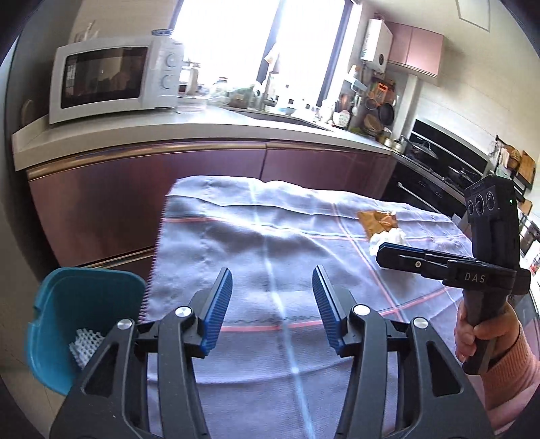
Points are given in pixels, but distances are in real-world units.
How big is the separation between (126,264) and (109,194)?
0.24 meters

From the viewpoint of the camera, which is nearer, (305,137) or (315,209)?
(315,209)

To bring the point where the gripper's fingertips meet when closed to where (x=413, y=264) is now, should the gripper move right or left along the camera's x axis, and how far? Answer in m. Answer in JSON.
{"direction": "right", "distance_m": 0.119}

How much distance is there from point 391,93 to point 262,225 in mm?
2347

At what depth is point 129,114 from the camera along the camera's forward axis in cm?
44.5

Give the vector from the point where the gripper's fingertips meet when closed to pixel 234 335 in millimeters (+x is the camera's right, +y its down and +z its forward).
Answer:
(-32, 65, 25)

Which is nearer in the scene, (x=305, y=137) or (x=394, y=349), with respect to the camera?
(x=394, y=349)

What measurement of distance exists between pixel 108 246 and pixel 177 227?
404mm

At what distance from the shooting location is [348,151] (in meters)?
1.02

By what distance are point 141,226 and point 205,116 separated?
1.216 ft

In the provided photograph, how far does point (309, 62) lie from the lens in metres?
1.32

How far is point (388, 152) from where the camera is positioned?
4.756ft

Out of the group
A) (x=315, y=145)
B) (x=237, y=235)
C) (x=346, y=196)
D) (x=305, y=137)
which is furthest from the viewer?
(x=315, y=145)

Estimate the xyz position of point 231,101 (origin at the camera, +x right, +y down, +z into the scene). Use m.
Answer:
(-0.217, -0.615, 0.961)

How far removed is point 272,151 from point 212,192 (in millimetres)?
404

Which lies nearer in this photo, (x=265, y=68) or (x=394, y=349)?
(x=394, y=349)

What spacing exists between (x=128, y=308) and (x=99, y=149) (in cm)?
34.3

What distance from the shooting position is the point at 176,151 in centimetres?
45.7

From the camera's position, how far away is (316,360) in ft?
0.50

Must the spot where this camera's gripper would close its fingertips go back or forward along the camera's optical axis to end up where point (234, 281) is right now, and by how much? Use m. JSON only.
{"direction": "forward", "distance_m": 0.075}

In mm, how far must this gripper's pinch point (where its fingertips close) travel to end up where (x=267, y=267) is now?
106

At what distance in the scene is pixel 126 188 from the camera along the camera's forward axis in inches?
16.33

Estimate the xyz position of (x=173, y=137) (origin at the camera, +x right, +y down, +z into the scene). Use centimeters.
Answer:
(-23.6, -19.4, 43.2)

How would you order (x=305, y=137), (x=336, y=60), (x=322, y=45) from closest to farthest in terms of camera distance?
(x=305, y=137), (x=322, y=45), (x=336, y=60)

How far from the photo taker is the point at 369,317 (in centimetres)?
6.9

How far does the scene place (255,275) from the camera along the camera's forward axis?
221mm

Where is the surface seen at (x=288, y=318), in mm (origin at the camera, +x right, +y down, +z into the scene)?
(15, 95, 180)
